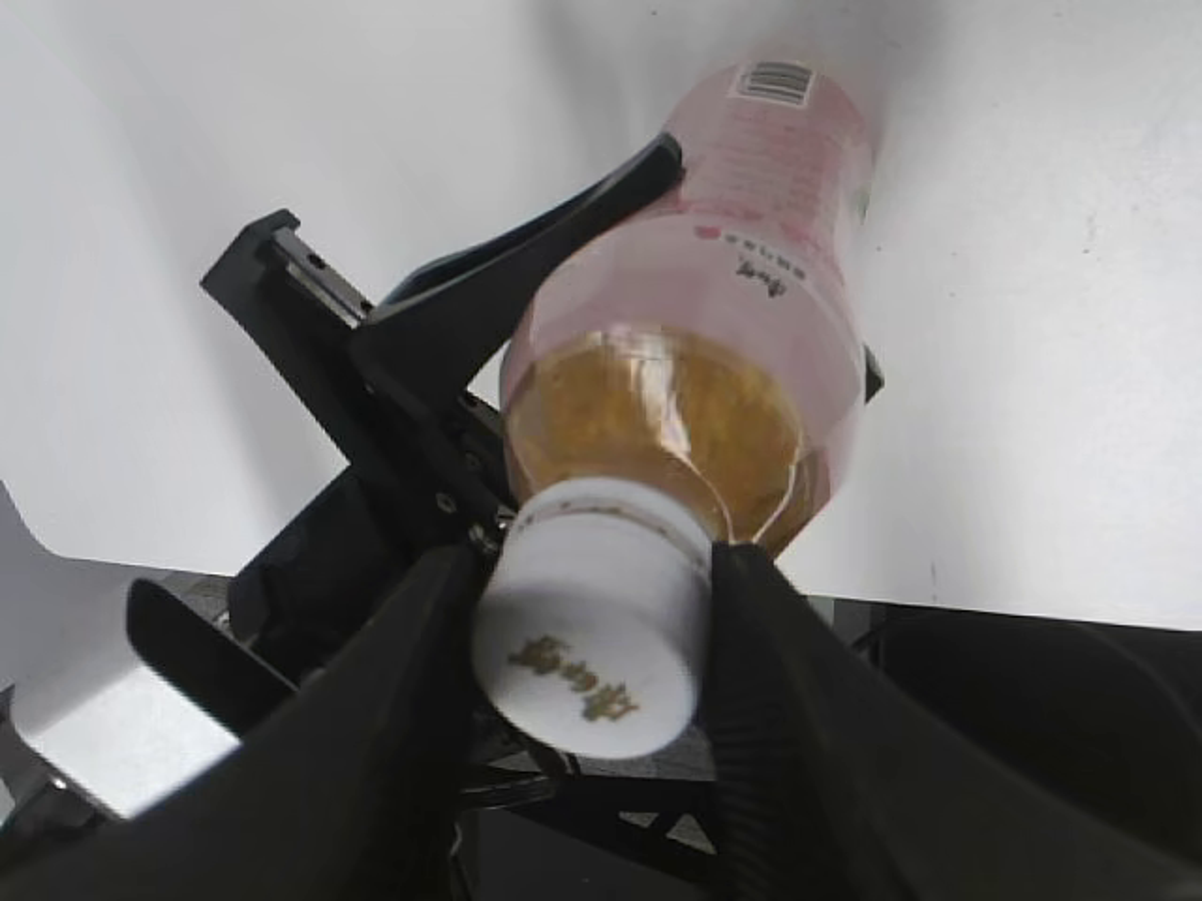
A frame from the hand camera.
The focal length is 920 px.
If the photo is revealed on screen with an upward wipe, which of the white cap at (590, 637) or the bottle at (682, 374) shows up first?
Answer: The white cap.
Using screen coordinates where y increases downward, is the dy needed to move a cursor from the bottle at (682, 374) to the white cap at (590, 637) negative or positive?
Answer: Positive.
